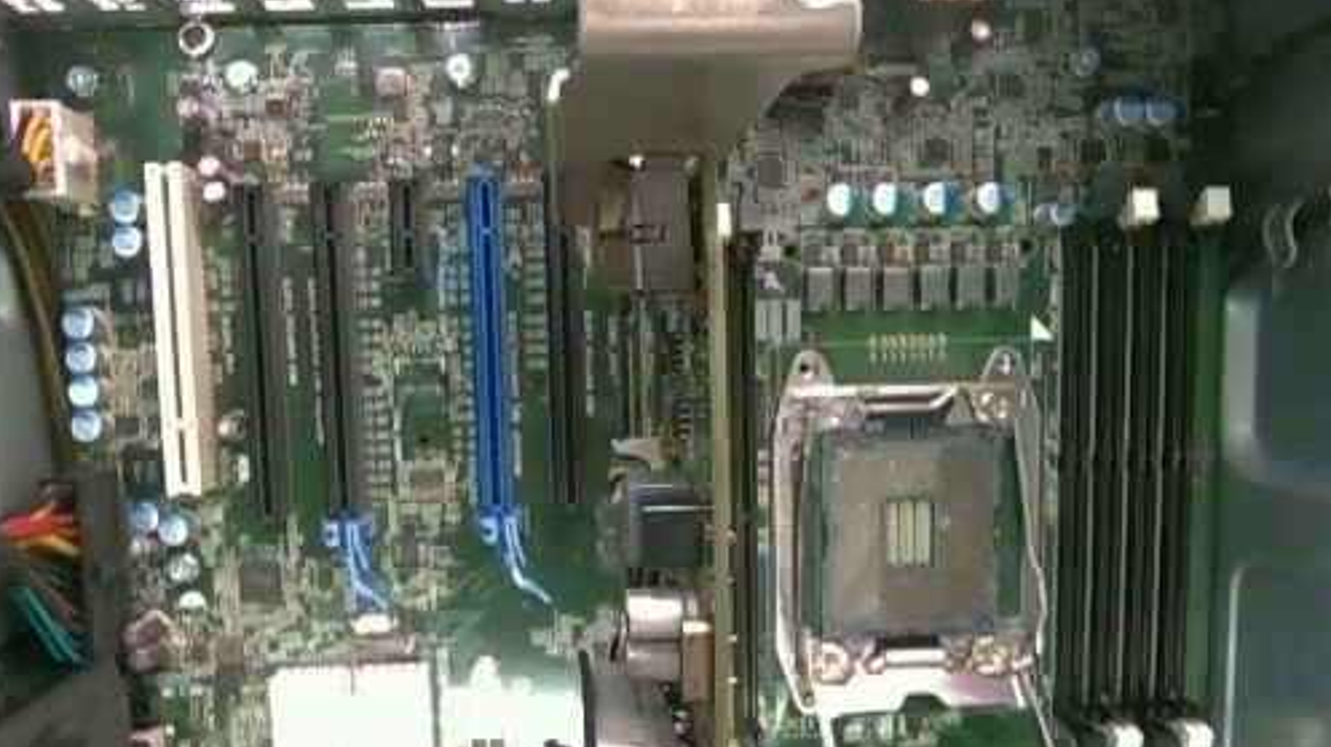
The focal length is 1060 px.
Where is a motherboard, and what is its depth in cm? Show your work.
Pixel: (392, 408)
Opposite edges: (75, 432), (1213, 435)
Size in pixels = √((1213 − 75)² + (435 − 432)²) = 1138 px
Real size ≈ 31.5 cm
Distance from the camera = focal length × real size ÷ size in pixels = 1060 × 31.5 ÷ 1138 = 29.3 cm
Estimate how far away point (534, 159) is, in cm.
28.4
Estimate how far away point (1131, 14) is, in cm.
28.6
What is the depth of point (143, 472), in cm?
28.3
